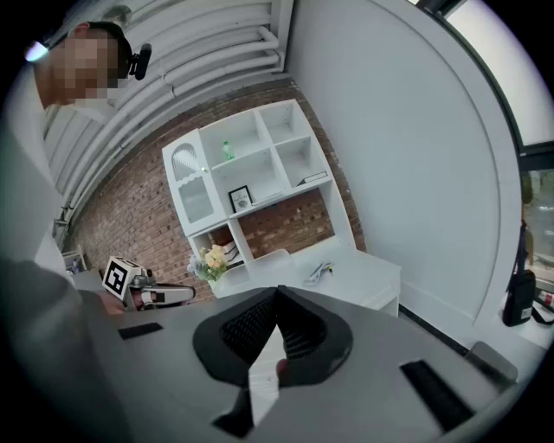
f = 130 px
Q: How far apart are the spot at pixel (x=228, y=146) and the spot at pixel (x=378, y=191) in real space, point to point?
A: Going straight from the spot at pixel (x=228, y=146) to the spot at pixel (x=378, y=191) covers 110.8 cm.
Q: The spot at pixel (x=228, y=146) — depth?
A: The distance between the camera and the spot at pixel (x=228, y=146) comes out to 79.8 cm.
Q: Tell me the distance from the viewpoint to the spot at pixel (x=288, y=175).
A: The distance between the camera and the spot at pixel (x=288, y=175) comes out to 99.9 cm.
